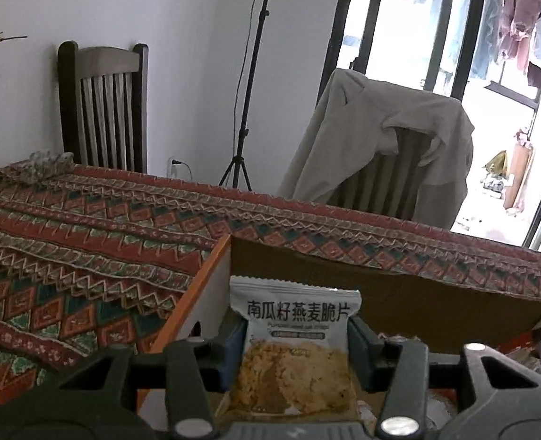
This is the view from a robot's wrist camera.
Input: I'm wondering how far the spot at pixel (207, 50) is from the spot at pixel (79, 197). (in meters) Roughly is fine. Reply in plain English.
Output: A string stretched from the spot at pixel (79, 197) to the spot at pixel (207, 50) would measure 1.39 metres.
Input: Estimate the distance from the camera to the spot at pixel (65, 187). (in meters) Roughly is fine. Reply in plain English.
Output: In camera coordinates, the spot at pixel (65, 187) has a depth of 0.49 metres.
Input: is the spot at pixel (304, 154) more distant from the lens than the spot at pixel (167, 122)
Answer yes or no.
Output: No
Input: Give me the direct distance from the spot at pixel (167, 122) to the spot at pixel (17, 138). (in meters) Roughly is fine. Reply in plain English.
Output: The segment joining the spot at pixel (167, 122) and the spot at pixel (17, 138) has a length of 0.85 metres.
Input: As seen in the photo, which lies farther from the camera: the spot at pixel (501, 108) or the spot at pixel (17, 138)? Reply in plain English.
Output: From the camera's viewpoint, the farther of the spot at pixel (501, 108) and the spot at pixel (17, 138) is the spot at pixel (501, 108).
